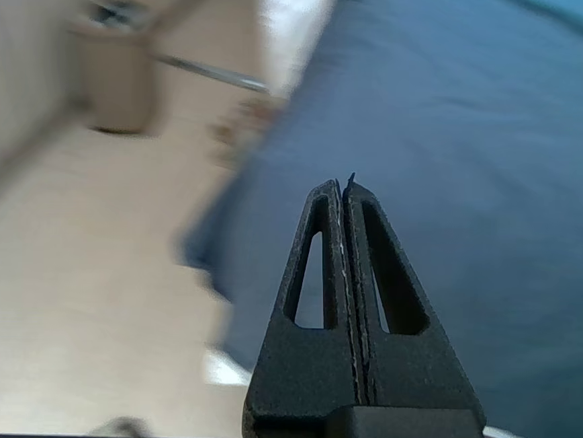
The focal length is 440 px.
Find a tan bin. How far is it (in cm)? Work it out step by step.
Pixel: (115, 22)
Endpoints: (80, 64), (153, 64)
Apparent size = 153 - 80 = 73 px
Actual size ~ 14.2 cm
Distance from the camera = focal length * actual size / apparent size = 440 * 14.2 / 73 = 85.6 cm
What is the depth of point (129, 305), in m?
0.711
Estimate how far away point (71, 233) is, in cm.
78.3
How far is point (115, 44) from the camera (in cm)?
85.7
